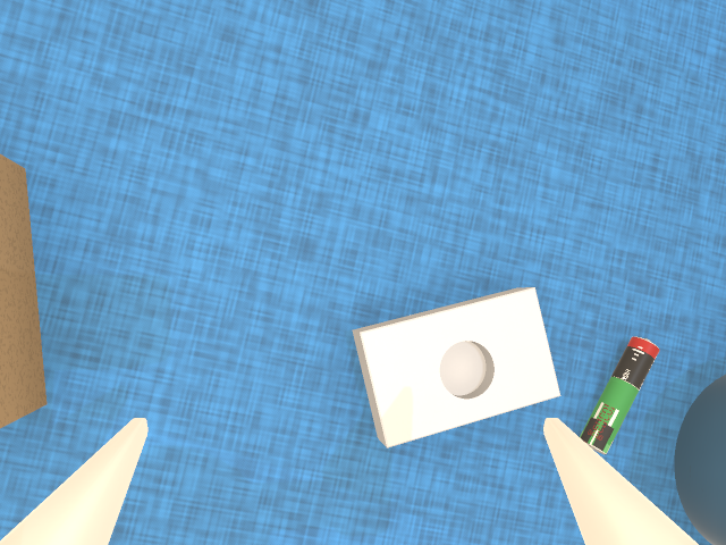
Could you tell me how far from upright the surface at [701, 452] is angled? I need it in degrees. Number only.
6
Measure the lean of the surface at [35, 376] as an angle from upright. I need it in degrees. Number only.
0
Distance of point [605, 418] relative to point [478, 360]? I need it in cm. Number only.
5.2
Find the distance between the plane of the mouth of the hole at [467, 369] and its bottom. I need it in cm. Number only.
0.7
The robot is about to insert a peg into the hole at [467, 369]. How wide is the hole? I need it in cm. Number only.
1.9
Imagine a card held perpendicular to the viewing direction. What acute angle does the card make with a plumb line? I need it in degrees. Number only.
79
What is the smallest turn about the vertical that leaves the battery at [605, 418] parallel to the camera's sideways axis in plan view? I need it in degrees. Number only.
58
